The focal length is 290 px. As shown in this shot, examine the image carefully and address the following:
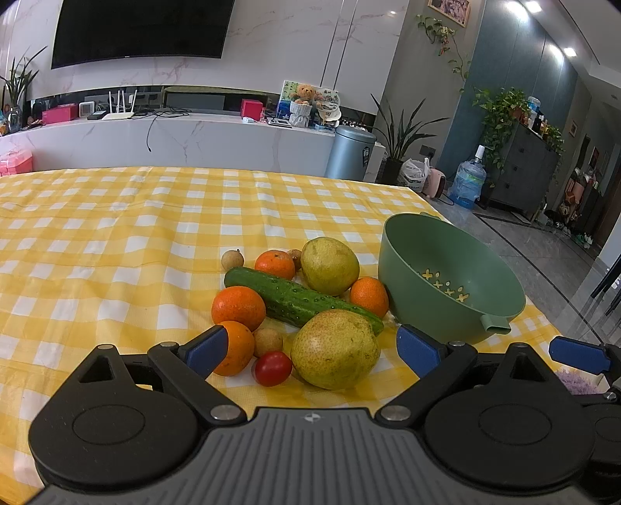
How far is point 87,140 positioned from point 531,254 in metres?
3.352

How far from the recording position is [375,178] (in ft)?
6.736

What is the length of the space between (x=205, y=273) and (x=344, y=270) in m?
0.164

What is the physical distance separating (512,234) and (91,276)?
2826mm

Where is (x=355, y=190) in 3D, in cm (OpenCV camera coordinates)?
(10.0, -15.8, 68.1)

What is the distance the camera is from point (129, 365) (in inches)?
3.09

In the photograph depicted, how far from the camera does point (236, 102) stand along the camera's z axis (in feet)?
5.583

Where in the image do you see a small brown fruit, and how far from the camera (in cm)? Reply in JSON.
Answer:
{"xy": [268, 341], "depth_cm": 22.6}

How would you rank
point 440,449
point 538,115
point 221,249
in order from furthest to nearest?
point 538,115, point 221,249, point 440,449

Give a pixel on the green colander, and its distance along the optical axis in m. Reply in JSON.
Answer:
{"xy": [446, 280], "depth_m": 0.389}

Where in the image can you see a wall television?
(143,30)

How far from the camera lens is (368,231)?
0.527 metres

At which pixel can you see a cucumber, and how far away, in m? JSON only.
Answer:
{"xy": [294, 297], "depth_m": 0.291}

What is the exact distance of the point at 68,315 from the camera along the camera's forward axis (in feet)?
0.656

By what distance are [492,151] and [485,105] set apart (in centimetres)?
45.0

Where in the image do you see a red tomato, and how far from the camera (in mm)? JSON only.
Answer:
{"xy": [272, 368], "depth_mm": 206}

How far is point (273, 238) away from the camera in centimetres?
43.3

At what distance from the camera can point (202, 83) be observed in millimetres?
1534

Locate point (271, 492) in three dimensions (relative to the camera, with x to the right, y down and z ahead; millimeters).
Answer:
(-7, 40, 37)

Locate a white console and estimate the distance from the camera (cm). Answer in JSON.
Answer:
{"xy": [193, 136], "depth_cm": 149.6}

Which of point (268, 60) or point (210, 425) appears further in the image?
point (268, 60)

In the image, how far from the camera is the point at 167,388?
0.074m

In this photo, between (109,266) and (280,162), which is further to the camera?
(280,162)
